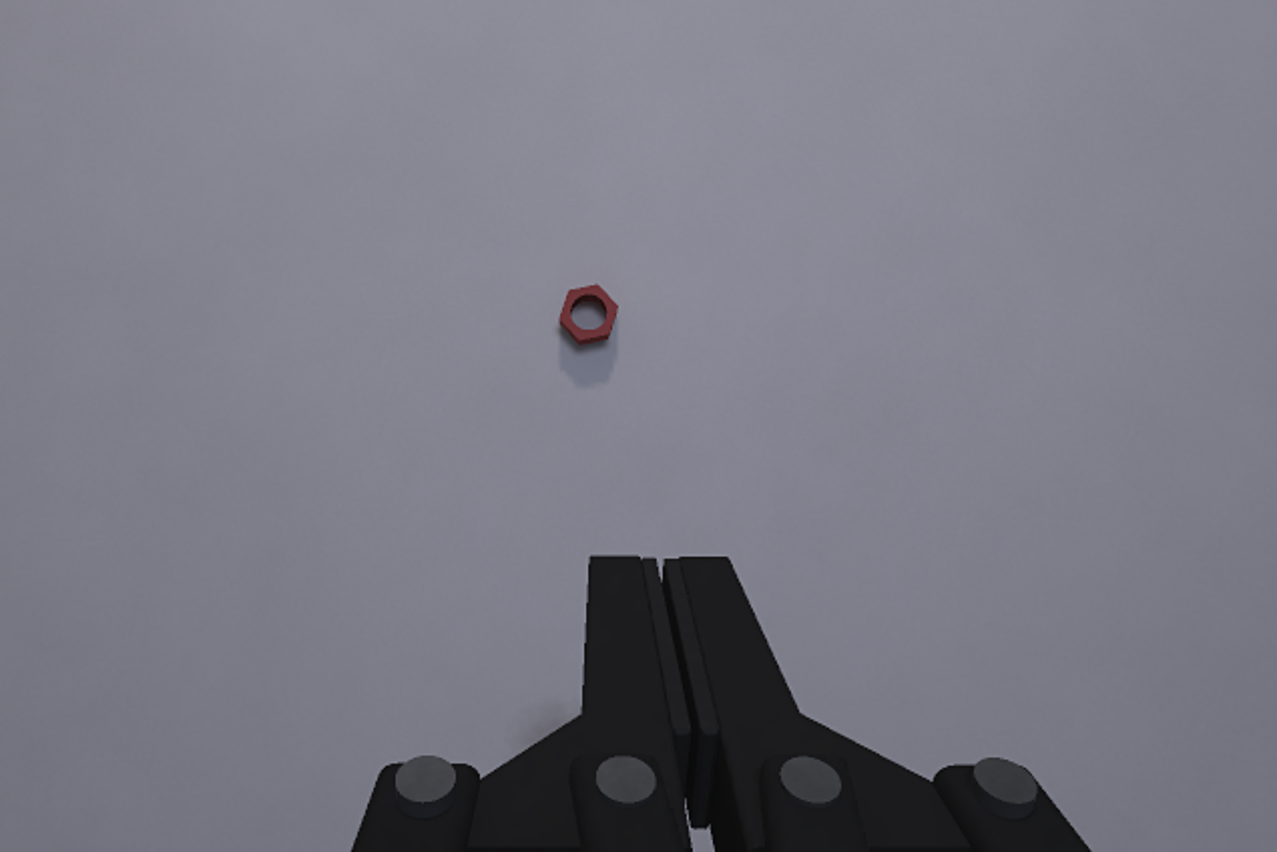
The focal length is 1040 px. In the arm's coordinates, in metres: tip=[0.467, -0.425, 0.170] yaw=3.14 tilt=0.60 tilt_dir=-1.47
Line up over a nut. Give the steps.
Nut: pixel (589, 296)
Going straight down, the gripper lands at: (628, 582)
Error right in the image ≈ -0.007 m
Error up in the image ≈ 0.052 m
Image right, in the arm's axes = (cos(yaw), sin(yaw)) = (cos(3.14), sin(3.14)) = (-1.000, 0.002)
Image up, in the arm's axes = (-sin(yaw), cos(yaw)) = (-0.002, -1.000)
Move = error right * image right + error up * image up = -0.007 * (-1.000, 0.002) + 0.052 * (-0.002, -1.000) = (0.007, -0.052) m
Target = tip + move = (0.467, -0.425) + (0.007, -0.052) = (0.474, -0.477) m
Distance to move = sqrt(0.007^2 + (-0.052)^2) = 0.052 m
Lined up before moving (within 0.02 m)? 0.052 >= 0.02, so no
